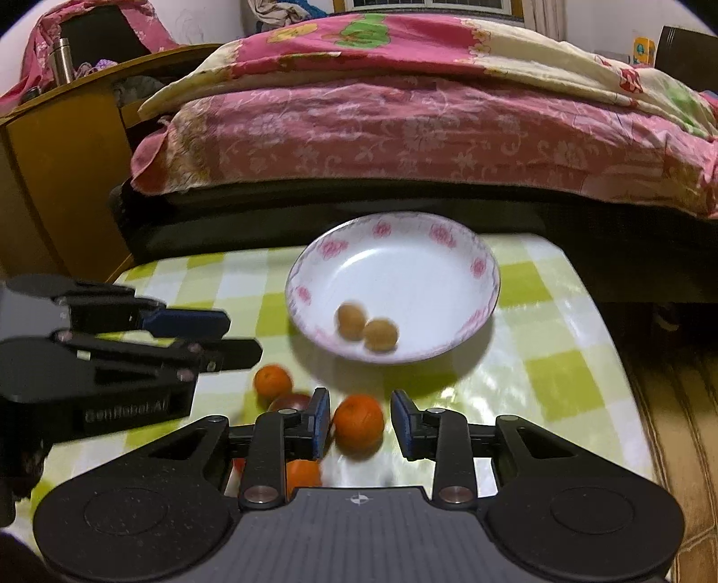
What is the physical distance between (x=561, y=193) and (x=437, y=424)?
32.9cm

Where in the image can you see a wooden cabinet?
(59, 180)

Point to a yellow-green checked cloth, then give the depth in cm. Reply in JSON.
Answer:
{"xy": [552, 359], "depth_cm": 23.4}

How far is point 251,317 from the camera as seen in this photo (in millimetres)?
307

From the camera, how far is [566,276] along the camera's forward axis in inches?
11.38

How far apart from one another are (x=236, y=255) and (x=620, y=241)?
475 mm

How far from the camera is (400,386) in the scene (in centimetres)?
24.2

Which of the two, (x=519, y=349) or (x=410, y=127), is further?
(x=410, y=127)

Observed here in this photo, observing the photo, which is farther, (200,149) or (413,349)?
(200,149)

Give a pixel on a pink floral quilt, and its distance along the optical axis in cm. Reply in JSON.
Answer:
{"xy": [404, 121], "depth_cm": 28.4}

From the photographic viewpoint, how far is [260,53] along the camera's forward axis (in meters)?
0.34

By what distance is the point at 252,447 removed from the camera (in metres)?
0.07

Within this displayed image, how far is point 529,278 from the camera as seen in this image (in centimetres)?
29.4

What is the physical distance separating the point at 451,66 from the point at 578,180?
0.18 m

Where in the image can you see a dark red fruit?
(290, 400)

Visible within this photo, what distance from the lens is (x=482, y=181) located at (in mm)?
312

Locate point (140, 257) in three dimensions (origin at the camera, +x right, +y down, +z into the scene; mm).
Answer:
(-316, -85, 392)

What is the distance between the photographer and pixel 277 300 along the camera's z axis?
12.57 inches

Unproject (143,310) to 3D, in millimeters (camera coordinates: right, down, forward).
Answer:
(-119, -4, 154)

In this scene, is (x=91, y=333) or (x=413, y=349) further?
(x=413, y=349)

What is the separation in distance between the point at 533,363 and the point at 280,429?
0.711ft
